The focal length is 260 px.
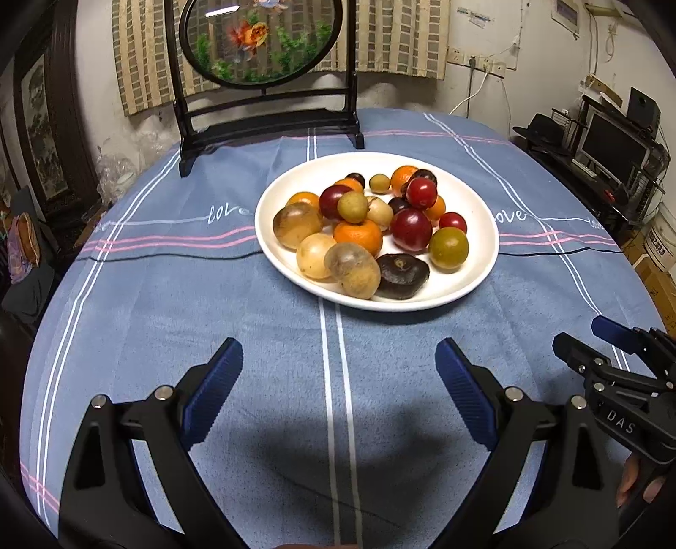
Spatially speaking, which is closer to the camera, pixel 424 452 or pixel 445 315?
pixel 424 452

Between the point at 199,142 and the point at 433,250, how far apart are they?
0.486 meters

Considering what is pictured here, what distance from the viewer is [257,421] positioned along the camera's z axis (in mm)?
148

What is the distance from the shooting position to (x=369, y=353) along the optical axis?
0.613ft

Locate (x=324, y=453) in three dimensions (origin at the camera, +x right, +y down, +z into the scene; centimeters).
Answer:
(-0.9, 11.9, 13.5)

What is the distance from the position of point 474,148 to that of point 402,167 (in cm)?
27.8

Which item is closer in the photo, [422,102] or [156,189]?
[156,189]

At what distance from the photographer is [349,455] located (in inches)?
5.29

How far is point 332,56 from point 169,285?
1.032m

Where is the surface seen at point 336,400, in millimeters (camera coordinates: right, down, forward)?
(-1, 90, 161)

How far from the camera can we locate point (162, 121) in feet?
2.890

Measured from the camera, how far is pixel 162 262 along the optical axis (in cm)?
24.2

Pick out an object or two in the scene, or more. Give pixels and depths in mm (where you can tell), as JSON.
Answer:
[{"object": "monitor", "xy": [613, 144]}, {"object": "white plate", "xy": [478, 279], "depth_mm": 189}, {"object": "black stand", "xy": [262, 118], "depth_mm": 436}]

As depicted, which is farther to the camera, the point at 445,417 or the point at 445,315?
the point at 445,315

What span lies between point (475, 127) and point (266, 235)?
619 mm

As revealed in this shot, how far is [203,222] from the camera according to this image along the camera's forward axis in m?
0.292

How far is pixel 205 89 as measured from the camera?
745mm

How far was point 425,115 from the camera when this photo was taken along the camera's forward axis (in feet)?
1.842
